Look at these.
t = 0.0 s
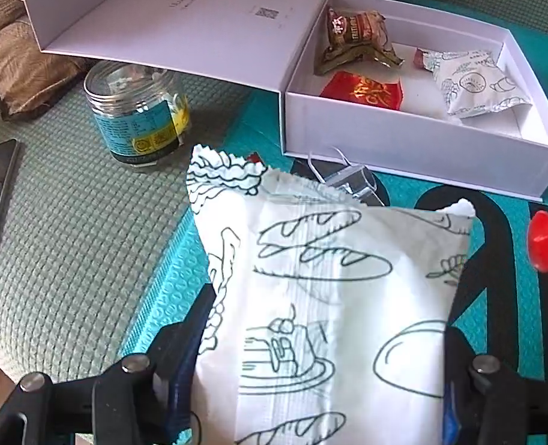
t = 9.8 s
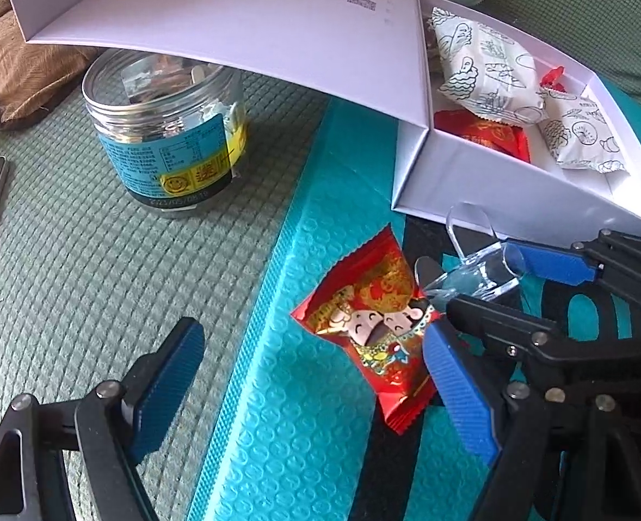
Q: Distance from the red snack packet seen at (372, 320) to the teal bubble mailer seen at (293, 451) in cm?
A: Somewhere around 6.5 cm.
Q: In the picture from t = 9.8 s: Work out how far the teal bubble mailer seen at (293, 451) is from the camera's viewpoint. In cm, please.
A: 12.4 cm.
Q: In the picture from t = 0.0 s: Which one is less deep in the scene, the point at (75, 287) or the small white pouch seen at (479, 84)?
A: The point at (75, 287), I think.
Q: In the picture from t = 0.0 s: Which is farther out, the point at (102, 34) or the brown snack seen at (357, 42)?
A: Farther: the brown snack seen at (357, 42)
